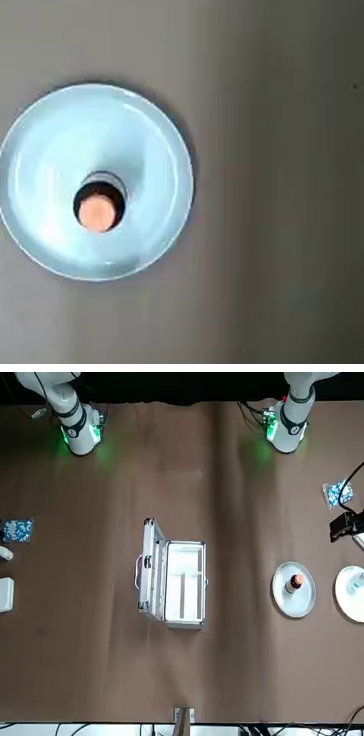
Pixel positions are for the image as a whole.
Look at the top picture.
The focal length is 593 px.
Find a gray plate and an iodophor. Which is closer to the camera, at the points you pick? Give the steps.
Gray plate: at (148, 149), depth ≈ 55.3 cm
Iodophor: at (99, 206), depth ≈ 47.0 cm
Depths: 47.0 < 55.3
Closer to the camera: iodophor
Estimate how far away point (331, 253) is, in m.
0.578
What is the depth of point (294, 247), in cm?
57.7
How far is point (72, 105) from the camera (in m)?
0.541
